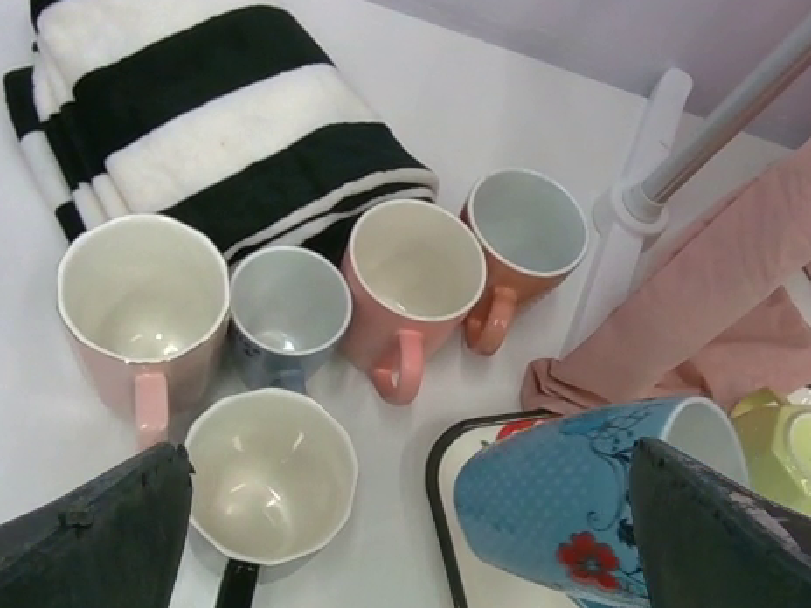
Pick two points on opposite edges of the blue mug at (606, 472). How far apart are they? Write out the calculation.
Real size ≈ 9.0 cm
Edge pixels: (528, 579), (661, 398)
Size in the image = √((661 − 528)² + (579 − 398)²) = 225 px
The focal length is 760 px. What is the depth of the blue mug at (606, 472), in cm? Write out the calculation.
Depth = focal length × real size / size in the image = 760 × 9.0 / 225 = 30.4 cm
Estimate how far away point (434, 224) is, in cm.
45.3
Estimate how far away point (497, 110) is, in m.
0.645
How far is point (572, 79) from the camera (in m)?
0.691
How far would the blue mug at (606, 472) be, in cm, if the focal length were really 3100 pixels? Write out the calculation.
Depth = focal length × real size / size in the image = 3100 × 9.0 / 225 = 124.0 cm
